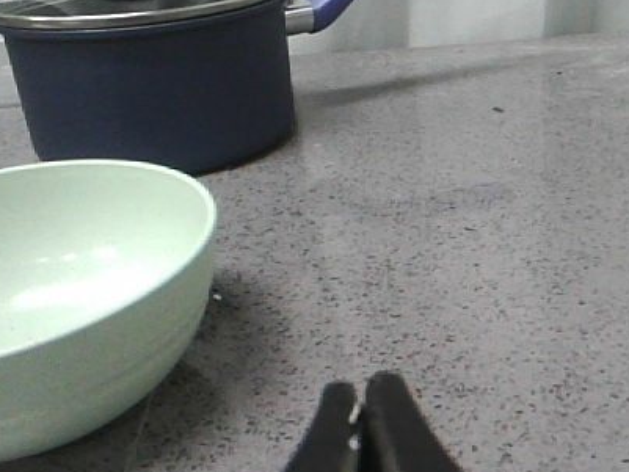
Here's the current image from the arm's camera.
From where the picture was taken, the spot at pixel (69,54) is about 40cm away.
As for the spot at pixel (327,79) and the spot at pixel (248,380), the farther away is the spot at pixel (327,79).
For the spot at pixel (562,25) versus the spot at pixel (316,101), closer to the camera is the spot at pixel (316,101).
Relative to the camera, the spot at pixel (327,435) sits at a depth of 9cm.
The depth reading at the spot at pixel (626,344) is 26cm.
